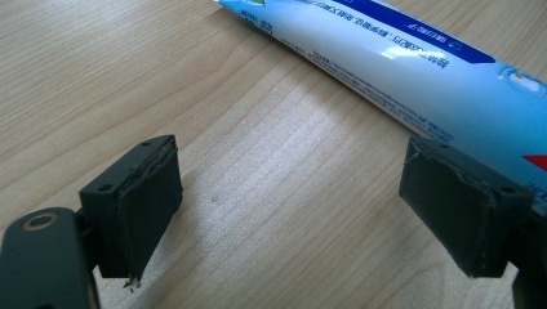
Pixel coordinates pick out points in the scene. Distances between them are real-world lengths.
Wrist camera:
Point 347,196 lies at a distance from point 127,66 of about 116 millimetres.
The direct distance between point 43,201 and point 167,34 works out to 92 millimetres.
The range from the camera to point 65,30 is 137 millimetres.
Point 347,196 has a depth from the camera of 111 millimetres.
The estimated depth of point 127,66 from the camera is 130 millimetres.
The picture puts point 223,232 at a depth of 103 millimetres.
